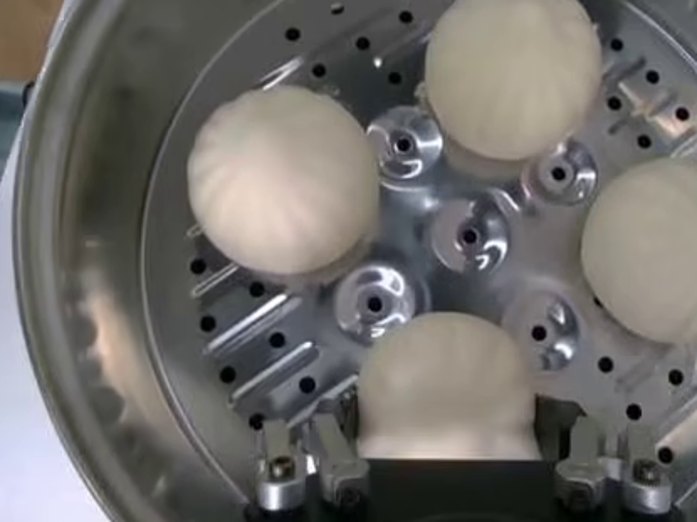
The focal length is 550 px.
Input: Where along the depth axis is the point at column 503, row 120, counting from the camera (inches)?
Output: 8.8 inches.
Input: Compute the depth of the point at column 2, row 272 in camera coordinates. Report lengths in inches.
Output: 16.2 inches.
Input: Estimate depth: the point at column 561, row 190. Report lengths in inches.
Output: 9.4 inches.
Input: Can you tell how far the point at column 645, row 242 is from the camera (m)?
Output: 0.193 meters.
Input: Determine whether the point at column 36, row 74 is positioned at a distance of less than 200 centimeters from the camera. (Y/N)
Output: Y.
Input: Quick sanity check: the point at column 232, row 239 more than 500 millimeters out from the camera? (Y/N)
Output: N.
